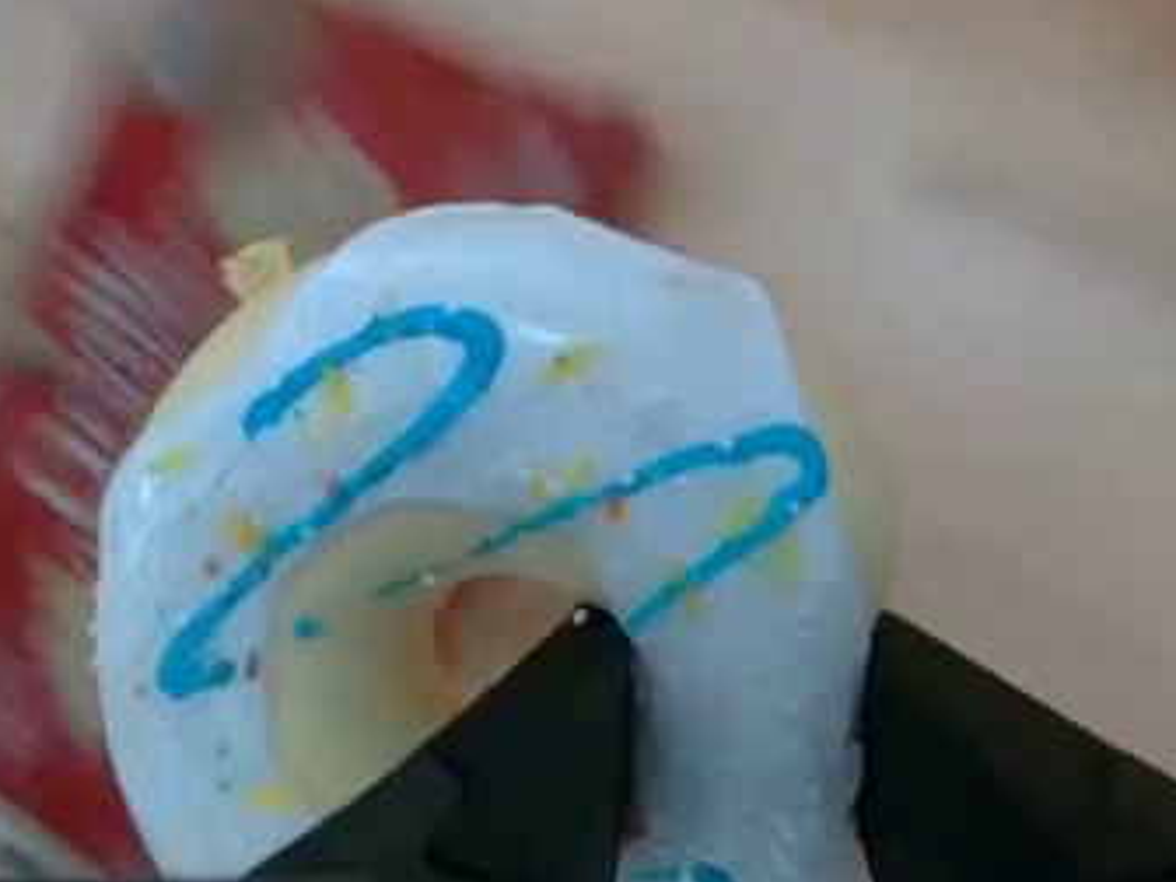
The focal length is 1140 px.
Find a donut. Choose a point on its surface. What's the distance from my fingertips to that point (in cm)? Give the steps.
Where the fingertips would meet: at (740, 654), depth ≈ 10.9 cm
Donut: at (495, 425), depth ≈ 9.6 cm
Ahead = object depth - fingertip depth = 9.6 - 10.9 = -1.3 cm
Right of the fingertips ≈ -2.2 cm
Down from the fingertips ≈ -2.1 cm
Straight-line distance = √(ahead² + right² + down²) = √((-1.3)² + (-2.2)² + (-2.1)²) = 3.3 cm
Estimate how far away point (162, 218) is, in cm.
20.3
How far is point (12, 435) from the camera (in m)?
0.212
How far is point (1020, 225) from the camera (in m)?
0.177
